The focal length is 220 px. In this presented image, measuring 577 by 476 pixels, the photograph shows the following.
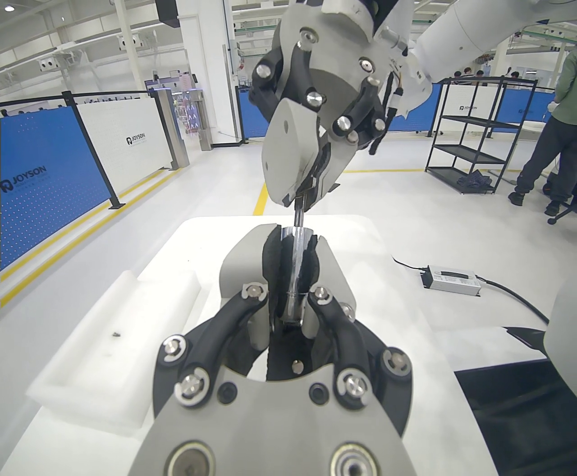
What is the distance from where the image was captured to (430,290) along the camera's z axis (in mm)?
1194

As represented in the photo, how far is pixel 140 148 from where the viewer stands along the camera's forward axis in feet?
9.294

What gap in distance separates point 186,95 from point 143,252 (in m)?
3.896

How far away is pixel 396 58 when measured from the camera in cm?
16.0

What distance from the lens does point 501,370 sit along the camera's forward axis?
49.4 cm

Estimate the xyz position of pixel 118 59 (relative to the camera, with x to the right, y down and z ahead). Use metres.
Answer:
(-3.295, -3.829, 4.157)

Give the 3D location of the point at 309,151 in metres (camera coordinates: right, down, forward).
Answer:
(0.015, -0.041, 0.098)

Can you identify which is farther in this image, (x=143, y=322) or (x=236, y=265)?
(x=143, y=322)

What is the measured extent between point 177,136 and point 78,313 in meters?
3.193

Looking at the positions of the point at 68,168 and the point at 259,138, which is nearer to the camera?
the point at 68,168

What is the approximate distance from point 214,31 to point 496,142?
552.0 centimetres

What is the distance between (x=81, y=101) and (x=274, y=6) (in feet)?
16.144

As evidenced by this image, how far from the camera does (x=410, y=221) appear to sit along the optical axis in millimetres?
1851

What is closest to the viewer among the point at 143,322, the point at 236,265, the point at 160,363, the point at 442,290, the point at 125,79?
the point at 160,363

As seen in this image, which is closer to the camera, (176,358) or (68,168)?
(176,358)

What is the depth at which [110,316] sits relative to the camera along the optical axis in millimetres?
373

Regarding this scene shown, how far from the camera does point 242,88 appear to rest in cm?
454.3

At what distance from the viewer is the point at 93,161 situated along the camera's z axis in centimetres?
214.1

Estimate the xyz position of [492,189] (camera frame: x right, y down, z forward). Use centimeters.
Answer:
(224.7, -54.5, 209.8)

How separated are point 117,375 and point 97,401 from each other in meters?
0.063

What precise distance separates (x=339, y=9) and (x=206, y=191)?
276.2 cm

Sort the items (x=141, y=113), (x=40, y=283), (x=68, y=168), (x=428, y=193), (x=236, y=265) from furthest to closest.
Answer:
(x=141, y=113)
(x=428, y=193)
(x=68, y=168)
(x=40, y=283)
(x=236, y=265)

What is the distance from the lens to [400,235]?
1.683 m
